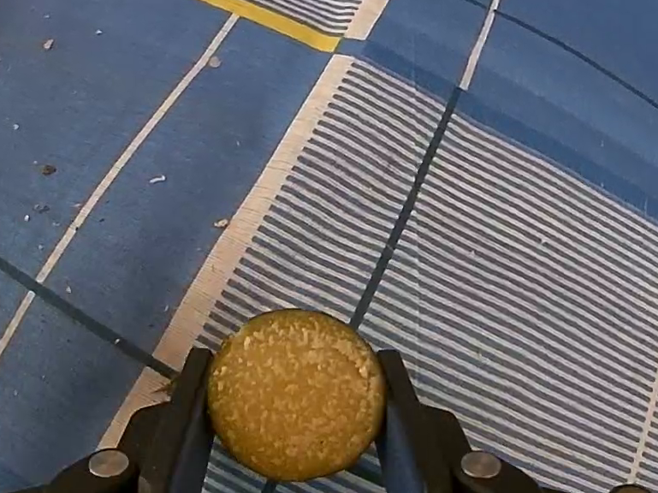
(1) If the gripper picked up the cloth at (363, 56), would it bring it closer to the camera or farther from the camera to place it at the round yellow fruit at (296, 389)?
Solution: closer
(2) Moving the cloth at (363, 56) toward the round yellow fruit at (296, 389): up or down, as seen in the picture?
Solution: down
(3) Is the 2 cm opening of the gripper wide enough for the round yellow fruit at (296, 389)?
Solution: no
